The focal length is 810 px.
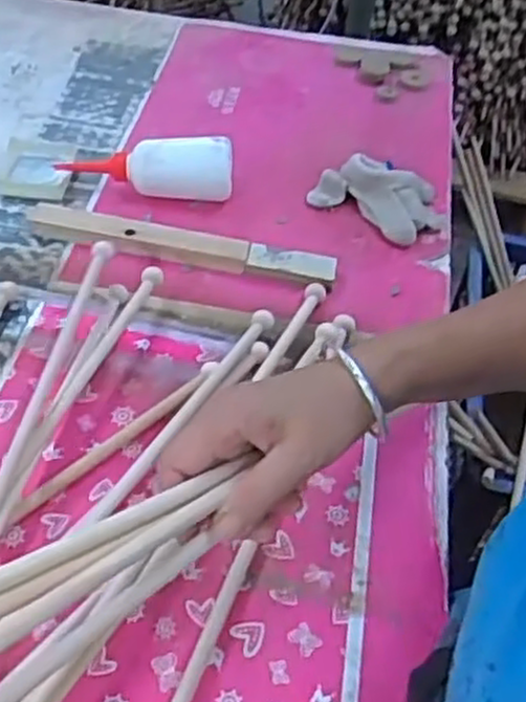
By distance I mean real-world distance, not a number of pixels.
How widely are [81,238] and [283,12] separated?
1111 mm

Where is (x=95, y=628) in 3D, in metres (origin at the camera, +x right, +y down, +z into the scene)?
(-0.083, 0.136, 0.404)

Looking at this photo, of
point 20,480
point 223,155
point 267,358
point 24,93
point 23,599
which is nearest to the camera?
point 23,599

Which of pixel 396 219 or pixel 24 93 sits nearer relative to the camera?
pixel 396 219

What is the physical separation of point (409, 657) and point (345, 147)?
1.795ft

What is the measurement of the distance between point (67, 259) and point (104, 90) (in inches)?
11.19

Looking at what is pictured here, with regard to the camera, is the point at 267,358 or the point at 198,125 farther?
the point at 198,125

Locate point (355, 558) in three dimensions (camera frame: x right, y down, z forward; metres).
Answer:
(0.063, 0.142, 0.566)

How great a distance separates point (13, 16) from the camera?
102.4 cm

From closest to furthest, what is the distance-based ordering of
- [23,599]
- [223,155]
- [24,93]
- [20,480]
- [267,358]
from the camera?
[23,599]
[20,480]
[267,358]
[223,155]
[24,93]

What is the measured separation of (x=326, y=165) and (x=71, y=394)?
1.296 ft

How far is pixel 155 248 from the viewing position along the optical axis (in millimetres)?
735

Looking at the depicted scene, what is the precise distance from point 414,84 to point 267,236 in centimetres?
34.7

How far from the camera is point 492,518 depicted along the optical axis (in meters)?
0.898

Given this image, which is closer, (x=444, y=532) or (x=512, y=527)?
(x=512, y=527)

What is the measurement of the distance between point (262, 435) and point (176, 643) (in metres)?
0.168

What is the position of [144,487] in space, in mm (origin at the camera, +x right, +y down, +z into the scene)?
(-86, 98, 586)

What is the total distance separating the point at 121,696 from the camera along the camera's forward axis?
19.41 inches

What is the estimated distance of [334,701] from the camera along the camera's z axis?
50.0cm

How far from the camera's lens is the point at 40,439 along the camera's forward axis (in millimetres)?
599

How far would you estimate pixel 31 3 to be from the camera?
104.8cm

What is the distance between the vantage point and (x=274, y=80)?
3.186 ft

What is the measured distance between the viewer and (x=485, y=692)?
0.317 m
